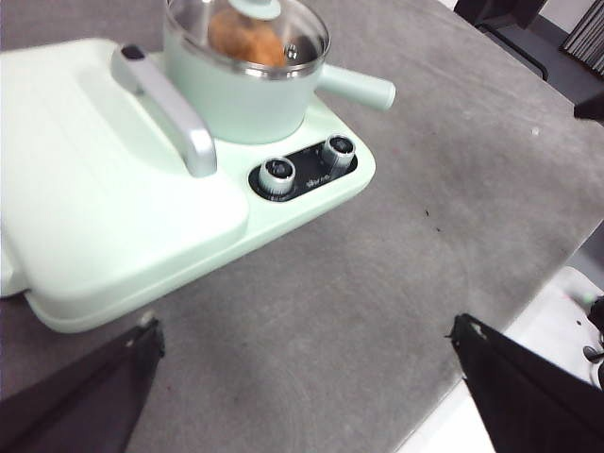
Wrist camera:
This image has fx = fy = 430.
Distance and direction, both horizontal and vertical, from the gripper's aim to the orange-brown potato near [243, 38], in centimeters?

Left by 6.1 centimeters and up by 9.5 centimeters

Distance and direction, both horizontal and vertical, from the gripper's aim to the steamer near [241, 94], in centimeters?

Left by 6.1 centimeters and up by 4.8 centimeters

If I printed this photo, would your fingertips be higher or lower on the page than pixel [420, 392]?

Higher

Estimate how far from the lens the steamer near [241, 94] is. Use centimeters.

37.9 centimeters

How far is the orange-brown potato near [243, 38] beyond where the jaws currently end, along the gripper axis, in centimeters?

31.9 centimeters

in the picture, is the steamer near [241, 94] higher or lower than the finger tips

Higher

